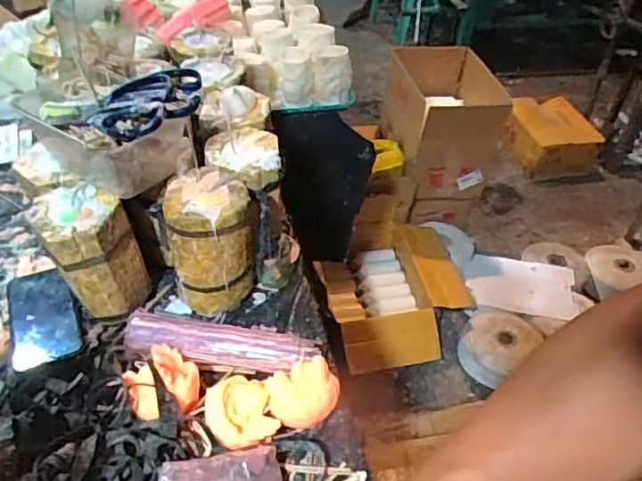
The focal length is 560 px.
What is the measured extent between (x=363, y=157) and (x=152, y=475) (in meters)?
0.78

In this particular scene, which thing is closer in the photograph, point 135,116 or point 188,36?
point 135,116

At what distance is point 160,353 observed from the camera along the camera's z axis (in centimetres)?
59.3

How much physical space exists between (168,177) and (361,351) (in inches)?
33.38

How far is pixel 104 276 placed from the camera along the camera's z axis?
1.987ft

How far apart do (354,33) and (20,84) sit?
2.10 meters

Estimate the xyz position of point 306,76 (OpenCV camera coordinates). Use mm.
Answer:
(-26, -296, 1014)

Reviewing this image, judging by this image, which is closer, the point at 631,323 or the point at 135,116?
the point at 631,323

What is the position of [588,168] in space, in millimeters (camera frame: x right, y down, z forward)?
(1016, -273, 2147)

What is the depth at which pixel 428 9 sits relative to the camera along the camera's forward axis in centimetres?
246.7

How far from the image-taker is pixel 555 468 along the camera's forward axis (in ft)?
1.08

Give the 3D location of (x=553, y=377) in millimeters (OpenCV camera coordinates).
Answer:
(147, 86, 356)

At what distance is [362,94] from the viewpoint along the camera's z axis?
2451 millimetres

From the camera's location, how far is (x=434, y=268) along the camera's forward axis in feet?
4.96

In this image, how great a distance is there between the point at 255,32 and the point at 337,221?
1.390 ft

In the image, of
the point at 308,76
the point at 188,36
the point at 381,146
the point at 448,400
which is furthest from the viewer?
the point at 381,146

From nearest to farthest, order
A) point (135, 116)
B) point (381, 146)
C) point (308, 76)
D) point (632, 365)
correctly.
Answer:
point (632, 365)
point (135, 116)
point (308, 76)
point (381, 146)

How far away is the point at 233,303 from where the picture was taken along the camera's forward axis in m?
0.68

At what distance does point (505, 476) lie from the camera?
32.7 cm

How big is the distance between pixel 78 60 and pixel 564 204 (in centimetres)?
179.3

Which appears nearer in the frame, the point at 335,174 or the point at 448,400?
the point at 335,174

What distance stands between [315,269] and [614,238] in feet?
3.84

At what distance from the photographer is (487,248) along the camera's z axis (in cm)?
180.1
